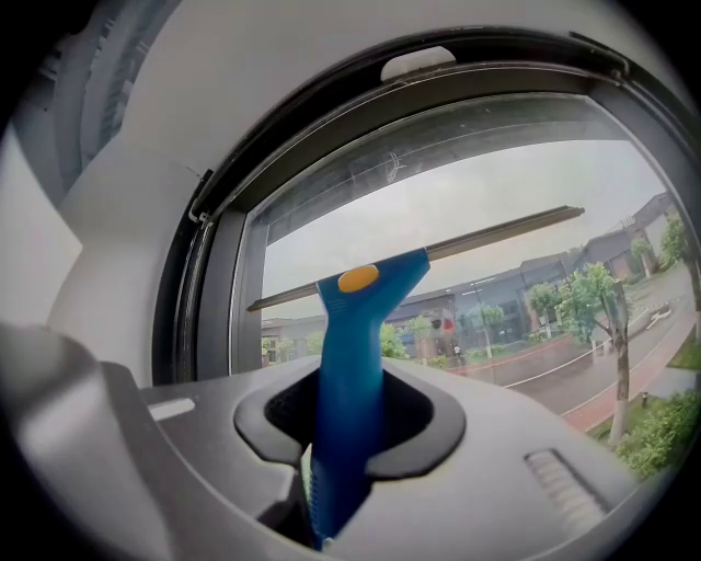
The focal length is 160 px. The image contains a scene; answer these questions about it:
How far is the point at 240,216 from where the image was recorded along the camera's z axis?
0.981 feet

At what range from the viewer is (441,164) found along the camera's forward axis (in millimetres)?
158

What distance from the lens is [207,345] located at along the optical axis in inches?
7.55

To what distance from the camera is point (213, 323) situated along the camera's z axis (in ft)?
0.690

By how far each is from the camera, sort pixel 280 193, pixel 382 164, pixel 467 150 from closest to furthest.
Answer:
pixel 467 150, pixel 382 164, pixel 280 193

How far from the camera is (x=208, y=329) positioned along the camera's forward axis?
20.2 centimetres

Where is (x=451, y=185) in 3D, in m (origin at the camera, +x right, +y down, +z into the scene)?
(0.105, -0.099, 0.150)

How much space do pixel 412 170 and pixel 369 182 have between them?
5.6cm

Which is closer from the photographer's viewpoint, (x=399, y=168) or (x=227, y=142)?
(x=399, y=168)

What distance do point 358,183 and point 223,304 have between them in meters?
0.284

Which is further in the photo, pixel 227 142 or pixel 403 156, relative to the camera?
pixel 227 142

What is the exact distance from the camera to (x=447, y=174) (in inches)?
6.05

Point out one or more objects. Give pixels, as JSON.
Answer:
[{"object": "squeegee", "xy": [352, 361]}]

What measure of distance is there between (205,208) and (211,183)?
5.5 cm

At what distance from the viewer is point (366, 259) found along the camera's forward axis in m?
0.183

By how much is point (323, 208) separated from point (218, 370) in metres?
0.296

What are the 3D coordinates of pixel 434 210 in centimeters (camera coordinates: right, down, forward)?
(8.3, -6.9, 15.6)

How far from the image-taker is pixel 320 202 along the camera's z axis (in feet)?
0.757
